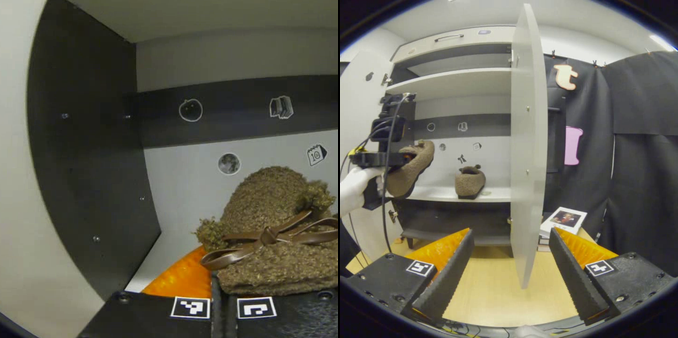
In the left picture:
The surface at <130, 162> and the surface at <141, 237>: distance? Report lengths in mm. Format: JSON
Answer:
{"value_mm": 139}
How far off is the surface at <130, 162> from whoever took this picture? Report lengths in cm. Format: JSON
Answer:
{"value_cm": 34.7}
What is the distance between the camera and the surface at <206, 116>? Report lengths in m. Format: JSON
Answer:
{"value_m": 0.350}
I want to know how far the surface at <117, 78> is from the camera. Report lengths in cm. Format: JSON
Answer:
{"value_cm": 30.5}
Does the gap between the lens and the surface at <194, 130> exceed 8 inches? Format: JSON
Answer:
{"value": true}
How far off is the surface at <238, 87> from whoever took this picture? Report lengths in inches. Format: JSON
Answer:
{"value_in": 12.7}
